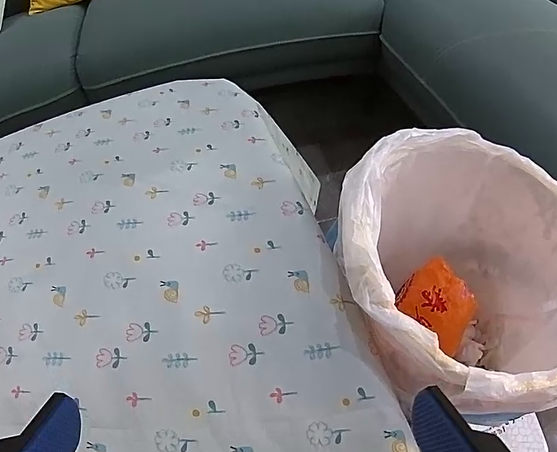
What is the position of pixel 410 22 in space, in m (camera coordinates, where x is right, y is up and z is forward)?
(0.291, 0.445, 0.797)

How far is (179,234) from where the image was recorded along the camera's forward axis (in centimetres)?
34.2

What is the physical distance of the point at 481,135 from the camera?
63.1 centimetres

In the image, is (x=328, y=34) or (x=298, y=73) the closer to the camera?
(x=328, y=34)

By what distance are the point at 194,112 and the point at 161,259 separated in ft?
0.67

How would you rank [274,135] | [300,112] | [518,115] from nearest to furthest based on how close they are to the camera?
[274,135], [518,115], [300,112]

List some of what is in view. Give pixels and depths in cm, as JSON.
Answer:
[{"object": "flowered tablecloth", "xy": [80, 305], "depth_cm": 29.8}]

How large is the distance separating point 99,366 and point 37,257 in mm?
134

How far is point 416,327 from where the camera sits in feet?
0.82

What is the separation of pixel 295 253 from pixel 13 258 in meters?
0.26

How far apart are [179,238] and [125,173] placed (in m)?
0.11

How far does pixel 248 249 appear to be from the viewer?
330 mm

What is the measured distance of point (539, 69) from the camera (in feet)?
2.00

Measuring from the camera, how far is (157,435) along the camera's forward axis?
0.23 metres

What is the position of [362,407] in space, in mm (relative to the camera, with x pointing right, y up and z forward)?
(56, -115, 247)

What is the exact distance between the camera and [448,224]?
442mm

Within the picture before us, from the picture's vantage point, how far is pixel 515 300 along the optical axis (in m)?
0.42

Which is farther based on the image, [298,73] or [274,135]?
[298,73]
